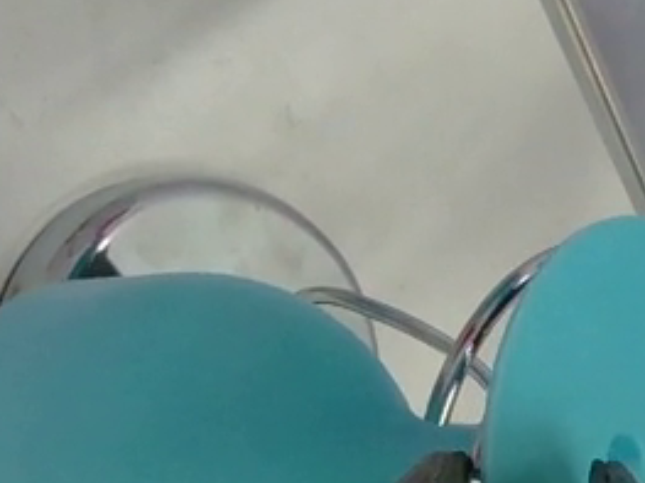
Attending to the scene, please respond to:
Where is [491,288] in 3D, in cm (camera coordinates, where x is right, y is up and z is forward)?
(8.0, -2.2, 49.9)

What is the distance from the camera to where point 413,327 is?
456mm

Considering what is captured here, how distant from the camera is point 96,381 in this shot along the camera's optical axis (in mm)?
215

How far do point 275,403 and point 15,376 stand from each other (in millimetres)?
61

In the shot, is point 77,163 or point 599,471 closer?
point 599,471

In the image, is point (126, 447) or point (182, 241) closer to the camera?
point (126, 447)

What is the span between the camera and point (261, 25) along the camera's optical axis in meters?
0.430

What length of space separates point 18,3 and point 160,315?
0.183 meters

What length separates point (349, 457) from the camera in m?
0.191

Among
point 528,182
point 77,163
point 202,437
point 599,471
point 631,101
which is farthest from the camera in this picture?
point 631,101

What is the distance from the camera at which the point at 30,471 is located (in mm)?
221

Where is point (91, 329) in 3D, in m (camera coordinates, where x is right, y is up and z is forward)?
(-0.044, -0.018, 0.226)

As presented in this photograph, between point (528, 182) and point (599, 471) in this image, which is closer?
point (599, 471)

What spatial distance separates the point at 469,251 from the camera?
49.2cm

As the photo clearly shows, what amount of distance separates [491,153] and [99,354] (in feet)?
1.055

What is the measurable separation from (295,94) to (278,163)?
0.030 m

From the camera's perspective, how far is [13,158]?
362 millimetres

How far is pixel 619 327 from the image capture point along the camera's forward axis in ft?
0.505

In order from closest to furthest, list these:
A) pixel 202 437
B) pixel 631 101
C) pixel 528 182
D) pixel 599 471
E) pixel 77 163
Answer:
1. pixel 599 471
2. pixel 202 437
3. pixel 77 163
4. pixel 528 182
5. pixel 631 101

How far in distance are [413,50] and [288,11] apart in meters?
0.068

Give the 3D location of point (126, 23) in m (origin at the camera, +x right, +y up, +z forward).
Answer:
(-0.063, 0.073, 0.392)

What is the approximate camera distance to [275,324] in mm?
216

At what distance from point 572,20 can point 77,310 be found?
15.94 inches
